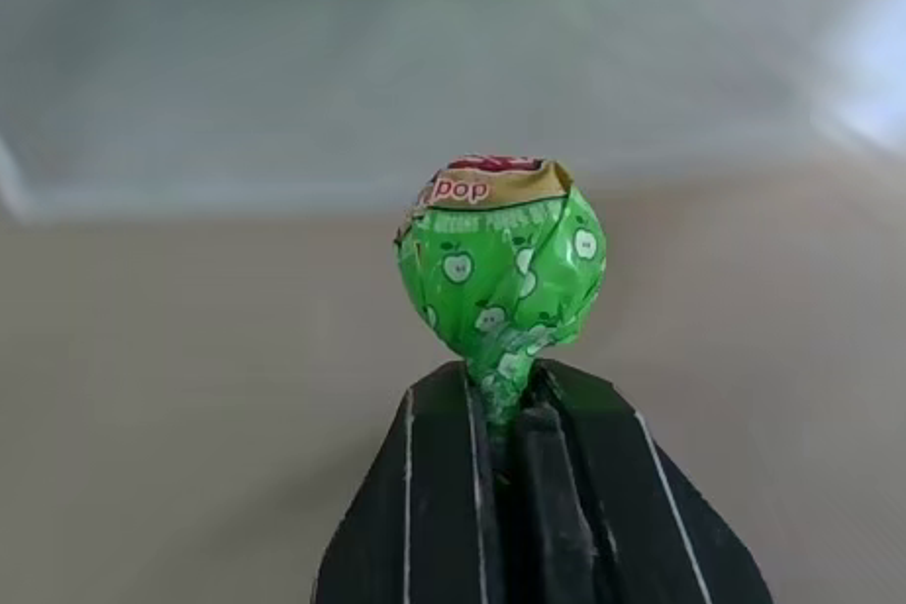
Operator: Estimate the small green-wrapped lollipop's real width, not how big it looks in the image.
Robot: approx. 2.2 cm
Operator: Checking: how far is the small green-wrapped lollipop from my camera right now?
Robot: approx. 8.5 cm
